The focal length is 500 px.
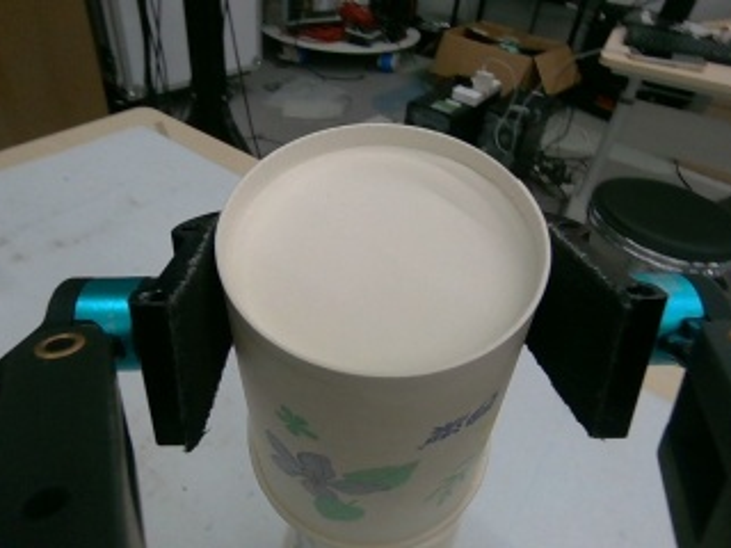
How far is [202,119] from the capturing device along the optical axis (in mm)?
1546

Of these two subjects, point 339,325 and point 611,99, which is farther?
point 611,99

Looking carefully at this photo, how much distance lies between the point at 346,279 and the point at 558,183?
2133 mm

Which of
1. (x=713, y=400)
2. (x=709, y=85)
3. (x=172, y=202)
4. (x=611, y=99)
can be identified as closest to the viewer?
(x=713, y=400)

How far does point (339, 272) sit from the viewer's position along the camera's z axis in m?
0.085

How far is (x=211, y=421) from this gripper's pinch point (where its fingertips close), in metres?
0.295

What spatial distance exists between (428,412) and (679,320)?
4.1cm

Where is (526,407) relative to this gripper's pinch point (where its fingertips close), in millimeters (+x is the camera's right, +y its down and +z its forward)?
(128, 102, 296)

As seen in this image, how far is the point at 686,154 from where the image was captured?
1.645 m

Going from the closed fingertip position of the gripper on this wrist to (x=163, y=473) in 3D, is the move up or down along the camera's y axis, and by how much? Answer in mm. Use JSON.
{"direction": "down", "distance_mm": 130}

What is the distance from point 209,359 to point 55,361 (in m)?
0.028

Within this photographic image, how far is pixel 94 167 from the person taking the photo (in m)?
0.611

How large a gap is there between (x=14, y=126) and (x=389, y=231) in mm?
2173

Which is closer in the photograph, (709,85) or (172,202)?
(172,202)

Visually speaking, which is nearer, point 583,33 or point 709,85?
point 709,85

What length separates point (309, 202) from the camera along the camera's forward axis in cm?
9.4

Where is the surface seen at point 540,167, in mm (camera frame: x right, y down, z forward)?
(698, -427, 2034)

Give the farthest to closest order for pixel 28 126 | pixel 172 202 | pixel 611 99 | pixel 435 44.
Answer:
pixel 435 44 > pixel 611 99 > pixel 28 126 > pixel 172 202

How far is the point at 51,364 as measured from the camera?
0.198ft

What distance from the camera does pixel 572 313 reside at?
87 mm

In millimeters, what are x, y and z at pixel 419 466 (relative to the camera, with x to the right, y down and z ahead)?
(10, 35, 91)

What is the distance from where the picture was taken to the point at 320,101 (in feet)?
8.375

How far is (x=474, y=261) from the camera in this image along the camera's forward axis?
87 millimetres

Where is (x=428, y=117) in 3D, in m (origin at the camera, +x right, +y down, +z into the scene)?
(0.206, -0.520, 1.664)

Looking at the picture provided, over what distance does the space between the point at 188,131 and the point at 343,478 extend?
748 mm

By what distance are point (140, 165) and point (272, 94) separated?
2114mm

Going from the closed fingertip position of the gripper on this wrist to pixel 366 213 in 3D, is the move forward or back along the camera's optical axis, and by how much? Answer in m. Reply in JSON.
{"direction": "back", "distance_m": 0.019}
